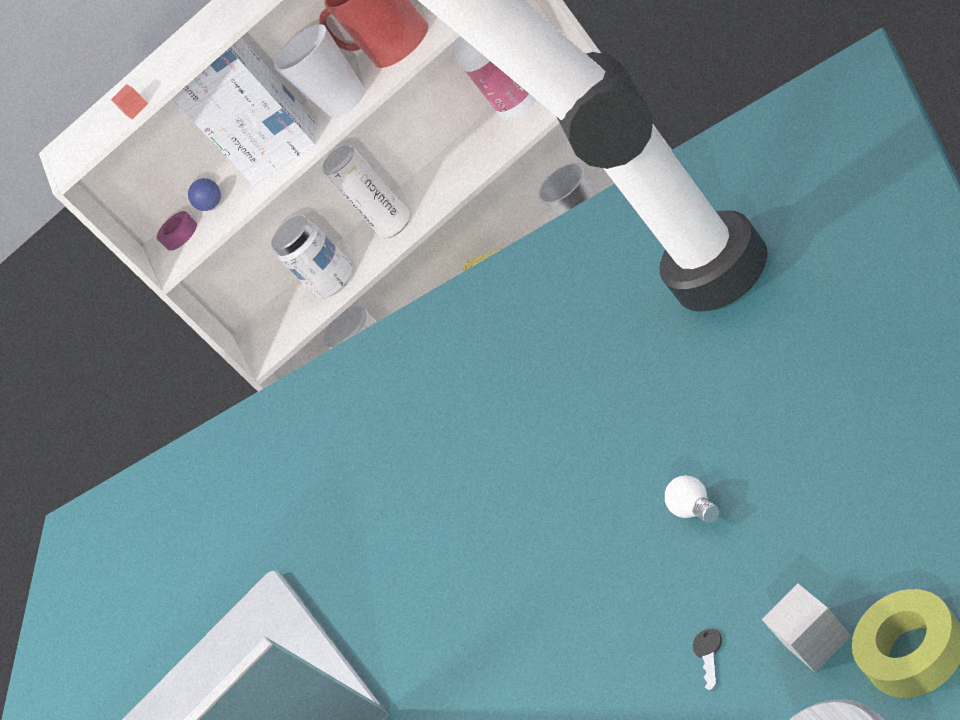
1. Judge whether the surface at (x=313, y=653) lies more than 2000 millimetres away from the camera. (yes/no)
no
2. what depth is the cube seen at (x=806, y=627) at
around 1014 millimetres
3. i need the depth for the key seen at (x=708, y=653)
around 1086 millimetres
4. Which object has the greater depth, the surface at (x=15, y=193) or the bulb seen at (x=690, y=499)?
the surface at (x=15, y=193)
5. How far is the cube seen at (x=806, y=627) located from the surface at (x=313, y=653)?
around 446 millimetres
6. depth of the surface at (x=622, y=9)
around 3149 millimetres
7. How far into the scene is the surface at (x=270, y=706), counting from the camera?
around 1084 millimetres
